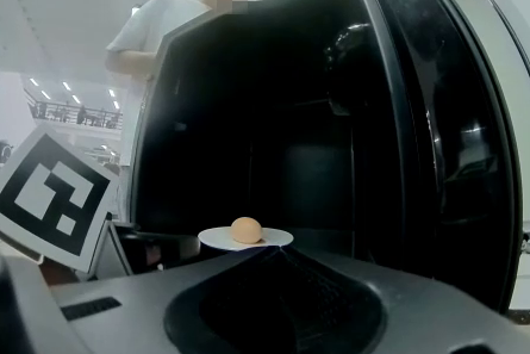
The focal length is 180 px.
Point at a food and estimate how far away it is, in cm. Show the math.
Position in the image: (247, 231)
Edges: (231, 230), (261, 230)
Size in pixels = 261 - 231 = 30 px
Physical size: about 4.6 cm
Depth = focal length * physical size / size in pixels = 180 * 4.6 / 30 = 27.6 cm
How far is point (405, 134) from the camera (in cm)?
11.8
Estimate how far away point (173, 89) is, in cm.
27.1
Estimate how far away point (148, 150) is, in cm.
23.2
